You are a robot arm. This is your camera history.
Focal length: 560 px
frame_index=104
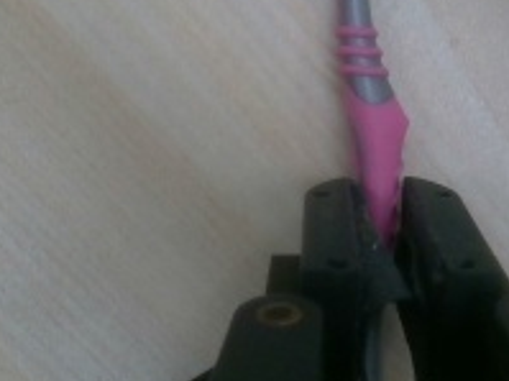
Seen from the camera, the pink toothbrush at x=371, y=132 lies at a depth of 3.6 inches.
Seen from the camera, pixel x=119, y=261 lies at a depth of 4.6 inches.
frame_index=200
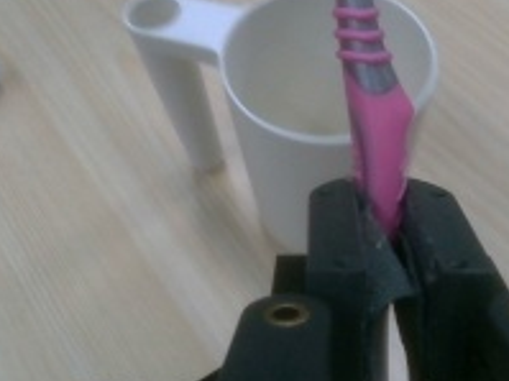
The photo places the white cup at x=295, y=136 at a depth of 7.0 inches.
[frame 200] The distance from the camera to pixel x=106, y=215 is 11.2 inches.
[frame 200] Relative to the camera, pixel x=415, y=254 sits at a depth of 3.3 inches.
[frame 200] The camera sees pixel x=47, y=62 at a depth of 13.5 inches.
